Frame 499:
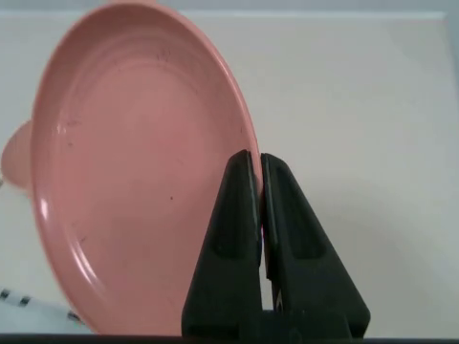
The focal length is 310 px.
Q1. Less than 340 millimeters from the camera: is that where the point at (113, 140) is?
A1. Yes

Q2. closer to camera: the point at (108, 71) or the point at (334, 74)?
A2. Pretty sure it's the point at (108, 71).

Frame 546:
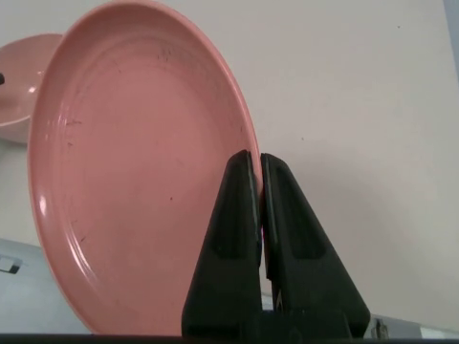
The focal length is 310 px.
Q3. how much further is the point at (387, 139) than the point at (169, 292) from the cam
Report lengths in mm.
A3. Something like 210 millimeters.

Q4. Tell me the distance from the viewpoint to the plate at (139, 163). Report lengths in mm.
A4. 166 millimeters, roughly.

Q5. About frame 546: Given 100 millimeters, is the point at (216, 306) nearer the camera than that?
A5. Yes

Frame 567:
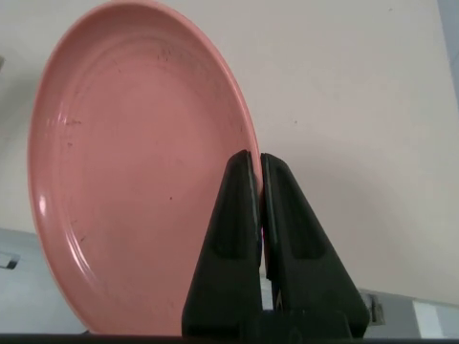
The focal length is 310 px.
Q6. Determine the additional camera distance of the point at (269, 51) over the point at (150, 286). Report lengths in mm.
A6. Roughly 298 millimeters.

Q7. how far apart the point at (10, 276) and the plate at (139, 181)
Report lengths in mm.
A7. Looks like 1296 millimeters.

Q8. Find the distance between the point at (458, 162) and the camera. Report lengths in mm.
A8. Maybe 326 millimeters.

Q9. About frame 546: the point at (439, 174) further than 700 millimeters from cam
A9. No

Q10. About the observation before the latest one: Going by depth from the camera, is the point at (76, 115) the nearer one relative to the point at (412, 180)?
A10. Yes

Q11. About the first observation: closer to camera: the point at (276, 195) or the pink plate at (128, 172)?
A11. The nearer one is the point at (276, 195).

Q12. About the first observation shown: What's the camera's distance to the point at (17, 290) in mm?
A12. I'd say 369 millimeters.

